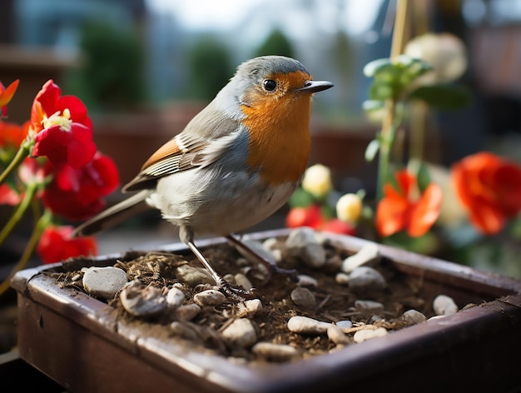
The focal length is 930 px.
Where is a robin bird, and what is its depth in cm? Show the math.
Position in the image: (229, 161)
Endpoints: (91, 233), (311, 78)
Apparent size = √((311 - 91)² + (233 - 78)²) = 269 px
Actual size ≈ 14.2 cm
Depth = focal length × actual size / apparent size = 930 × 14.2 / 269 = 49.1 cm
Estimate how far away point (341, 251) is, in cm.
56.3
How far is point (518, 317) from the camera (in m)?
0.435
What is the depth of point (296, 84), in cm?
49.6
